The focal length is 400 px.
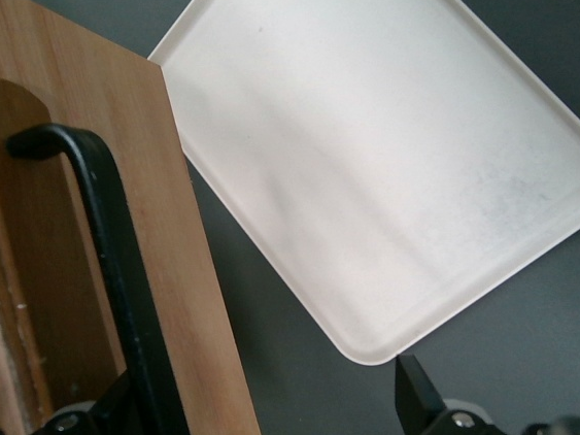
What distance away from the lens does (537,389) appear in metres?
0.32

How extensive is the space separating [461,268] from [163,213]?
0.814ft

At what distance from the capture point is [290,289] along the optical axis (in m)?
0.39

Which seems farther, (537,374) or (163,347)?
(537,374)

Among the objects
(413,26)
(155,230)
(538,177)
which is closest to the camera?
(155,230)

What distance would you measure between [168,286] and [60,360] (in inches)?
2.43

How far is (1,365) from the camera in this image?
0.12m

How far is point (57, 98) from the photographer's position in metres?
0.16

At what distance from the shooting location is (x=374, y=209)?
352 mm

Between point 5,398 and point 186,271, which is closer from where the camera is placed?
point 5,398

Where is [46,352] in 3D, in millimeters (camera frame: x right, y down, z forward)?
(-79, 44, 128)

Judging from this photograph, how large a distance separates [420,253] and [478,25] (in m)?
0.19

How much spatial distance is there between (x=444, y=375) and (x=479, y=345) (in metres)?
0.04

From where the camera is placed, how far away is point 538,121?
0.30 meters

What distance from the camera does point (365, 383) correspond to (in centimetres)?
37.0

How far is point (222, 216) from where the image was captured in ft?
1.35

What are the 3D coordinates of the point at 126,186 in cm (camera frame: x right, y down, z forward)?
(-7.5, -1.4, 18.4)

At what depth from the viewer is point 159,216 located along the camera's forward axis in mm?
198

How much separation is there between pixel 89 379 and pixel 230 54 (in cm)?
33.2

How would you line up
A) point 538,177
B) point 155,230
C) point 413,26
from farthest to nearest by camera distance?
point 413,26 > point 538,177 > point 155,230

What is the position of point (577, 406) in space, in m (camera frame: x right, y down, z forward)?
(0.231, 0.152, 0.307)

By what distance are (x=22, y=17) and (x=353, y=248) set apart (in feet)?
0.92
